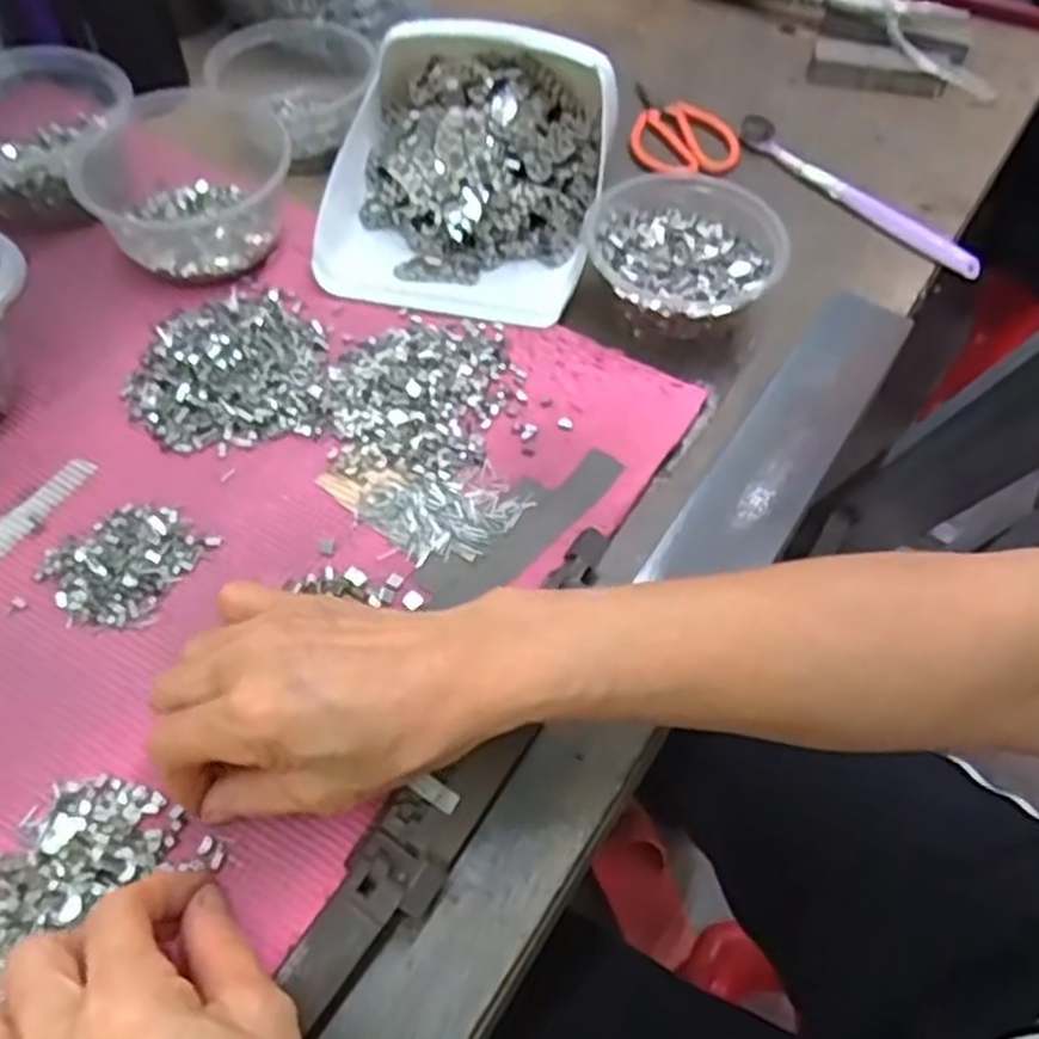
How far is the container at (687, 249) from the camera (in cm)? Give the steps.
Endpoints: (586, 247), (789, 247)
True span ≈ 11.4 cm
Apparent span = 789 - 586 = 203 px
Focal length ≈ 890 px
Depth = focal length · true span / apparent span = 890 · 11.4 / 203 = 50.0 cm
